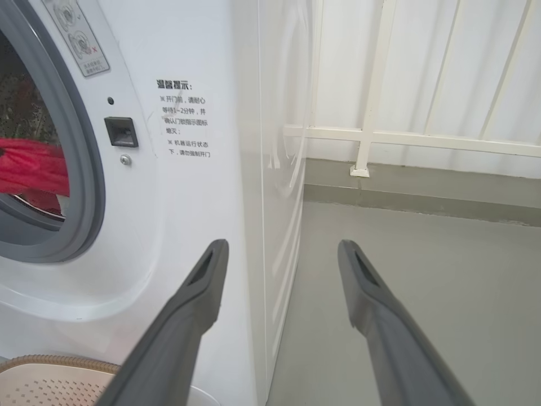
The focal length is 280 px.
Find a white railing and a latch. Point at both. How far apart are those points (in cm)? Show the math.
White railing: pixel (449, 140), depth ≈ 101.2 cm
Latch: pixel (120, 131), depth ≈ 21.8 cm
Gap across the image ≈ 82.6 cm
Depth gap = 101.2 - 21.8 = 79.4 cm
Total distance = √(gap across the image² + depth gap²) = √(82.6² + 79.4²) = 114.6 cm
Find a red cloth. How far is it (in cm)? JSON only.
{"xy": [16, 164], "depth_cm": 29.6}
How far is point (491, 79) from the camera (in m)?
0.967
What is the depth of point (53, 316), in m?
0.374
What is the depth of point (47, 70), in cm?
20.2
